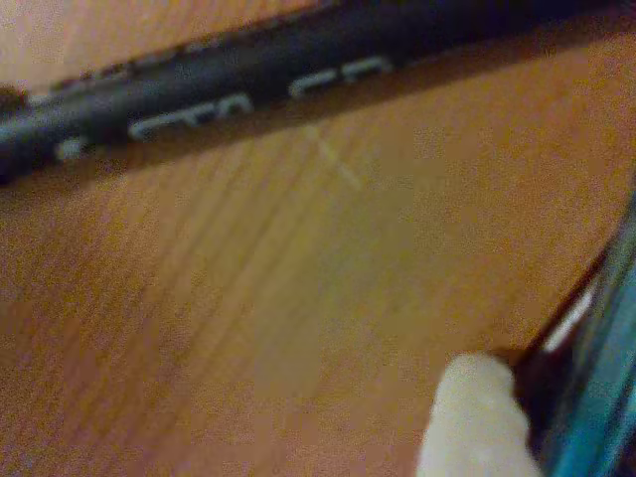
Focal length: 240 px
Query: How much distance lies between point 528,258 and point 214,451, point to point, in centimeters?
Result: 13.8 centimeters
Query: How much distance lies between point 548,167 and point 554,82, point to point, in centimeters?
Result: 2.7 centimeters
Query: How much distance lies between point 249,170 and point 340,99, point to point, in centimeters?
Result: 3.8 centimeters
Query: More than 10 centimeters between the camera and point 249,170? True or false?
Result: false
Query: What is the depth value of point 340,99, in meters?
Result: 0.080 meters
